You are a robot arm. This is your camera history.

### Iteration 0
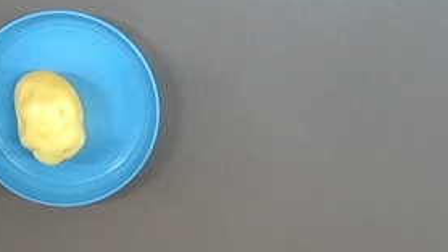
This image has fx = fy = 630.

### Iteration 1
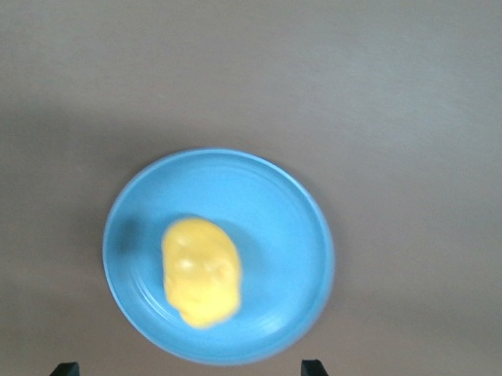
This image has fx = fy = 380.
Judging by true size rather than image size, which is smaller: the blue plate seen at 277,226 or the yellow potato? the yellow potato
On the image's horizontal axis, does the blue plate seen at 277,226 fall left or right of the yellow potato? right
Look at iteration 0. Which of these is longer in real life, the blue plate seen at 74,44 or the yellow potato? the blue plate
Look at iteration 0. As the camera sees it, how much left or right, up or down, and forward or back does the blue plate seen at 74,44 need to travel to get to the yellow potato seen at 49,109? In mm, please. left: 19 millimetres, down: 63 millimetres and back: 36 millimetres
